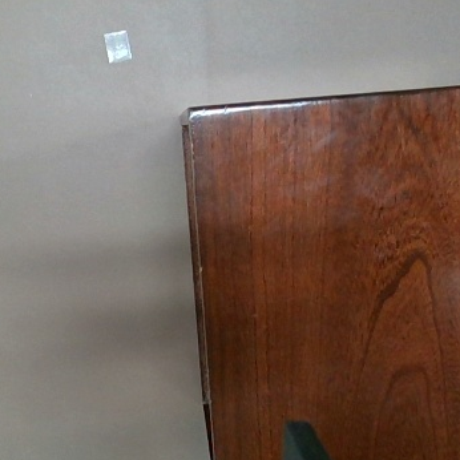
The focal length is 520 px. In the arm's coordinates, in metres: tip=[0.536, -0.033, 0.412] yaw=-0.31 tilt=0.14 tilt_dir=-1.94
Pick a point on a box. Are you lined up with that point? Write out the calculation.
Box: at (374, 299)
Where the gripper would land: (158, 208)
Gap right in the image ≈ 0.161 m
Gap up in the image ≈ -0.034 m
Image right, in the arm's axes = (cos(yaw), sin(yaw)) = (cos(-0.31), sin(-0.31)) = (0.952, -0.305)
Image up, in the arm's axes = (-sin(yaw), cos(yaw)) = (0.305, 0.952)
Move = gap right × image right + gap up × image up = 0.161 × (0.952, -0.305) + (-0.034) × (0.305, 0.952) = (0.143, -0.081) m
Target = tip + move = (0.536, -0.033) + (0.143, -0.081) = (0.679, -0.114) m
Length of the move = √(0.143² + (-0.081)²) = 0.164 m
Lined up (within 0.02 m)? 0.164 ≥ 0.02, so no
